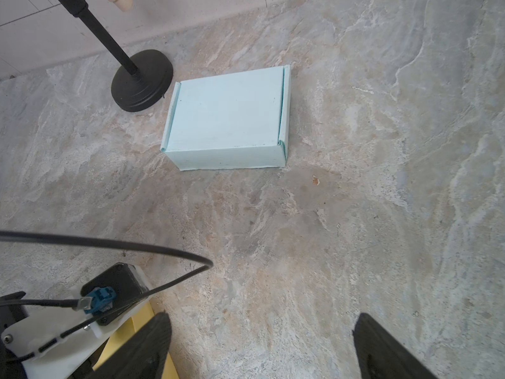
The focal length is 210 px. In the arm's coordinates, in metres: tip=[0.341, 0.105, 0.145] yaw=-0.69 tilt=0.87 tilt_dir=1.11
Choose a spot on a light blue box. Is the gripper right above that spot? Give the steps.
Light blue box: pixel (225, 129)
Spot straight below the gripper: (290, 307)
Error right in the picture ≈ -0.059 m
Error up in the picture ≈ 0.181 m
Picture right, in the arm's axes = (cos(yaw), sin(yaw)) = (cos(-0.69), sin(-0.69)) = (0.771, -0.637)
Picture up, in the arm's axes = (-sin(yaw), cos(yaw)) = (0.637, 0.771)
Move = error right * picture right + error up * picture up = -0.059 * (0.771, -0.637) + 0.181 * (0.637, 0.771) = (0.070, 0.177) m
New position = tip + move = (0.341, 0.105) + (0.070, 0.177) = (0.411, 0.282) m
Distance to move = sqrt(0.070^2 + 0.177^2) = 0.190 m
Lined up (within 0.02 m)? 0.190 >= 0.02, so no
